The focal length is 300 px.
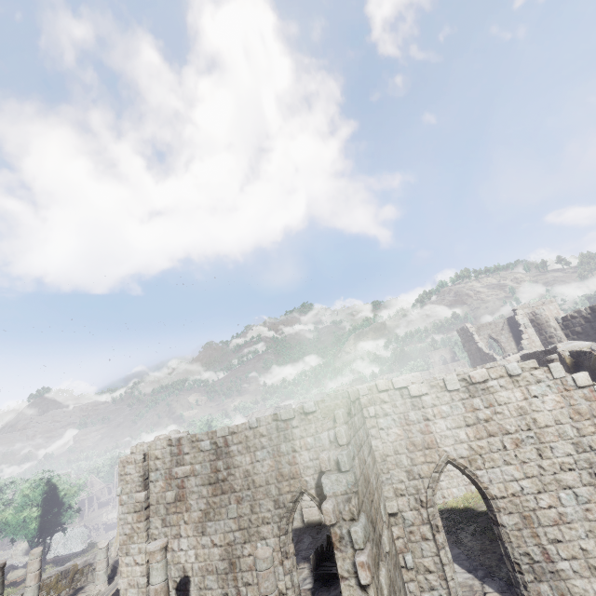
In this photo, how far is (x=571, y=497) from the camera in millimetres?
8719

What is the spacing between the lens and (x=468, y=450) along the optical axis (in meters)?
9.73

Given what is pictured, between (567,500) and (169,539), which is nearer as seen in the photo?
(567,500)

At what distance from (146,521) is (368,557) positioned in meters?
10.8

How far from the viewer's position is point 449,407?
10266 millimetres

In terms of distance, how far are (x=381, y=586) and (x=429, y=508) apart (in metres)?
4.32

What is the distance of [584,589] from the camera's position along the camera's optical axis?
26.8 ft

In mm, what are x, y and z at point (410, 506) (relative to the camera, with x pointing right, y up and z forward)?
(3683, -6832, 9781)

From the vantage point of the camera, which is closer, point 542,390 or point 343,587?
point 343,587

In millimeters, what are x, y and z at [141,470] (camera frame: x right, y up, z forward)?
(-6644, -7314, 12617)

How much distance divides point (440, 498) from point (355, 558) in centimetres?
1544

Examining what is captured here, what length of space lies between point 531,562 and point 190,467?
468 inches

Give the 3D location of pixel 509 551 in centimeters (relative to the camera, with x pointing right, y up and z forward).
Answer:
(627, -751, 882)

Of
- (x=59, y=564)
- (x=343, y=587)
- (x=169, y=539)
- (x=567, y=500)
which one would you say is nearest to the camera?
(x=343, y=587)

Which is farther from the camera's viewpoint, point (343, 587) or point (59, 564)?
point (59, 564)

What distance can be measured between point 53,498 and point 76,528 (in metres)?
55.4

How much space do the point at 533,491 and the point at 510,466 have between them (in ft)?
2.63

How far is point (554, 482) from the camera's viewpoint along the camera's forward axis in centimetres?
892

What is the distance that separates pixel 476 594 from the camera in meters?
9.55

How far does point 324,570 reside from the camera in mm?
12680

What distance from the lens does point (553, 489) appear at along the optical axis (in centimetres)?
889

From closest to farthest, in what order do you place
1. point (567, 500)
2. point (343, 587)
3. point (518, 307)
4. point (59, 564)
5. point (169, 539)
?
point (343, 587) → point (567, 500) → point (169, 539) → point (518, 307) → point (59, 564)

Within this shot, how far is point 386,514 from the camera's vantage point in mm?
8914
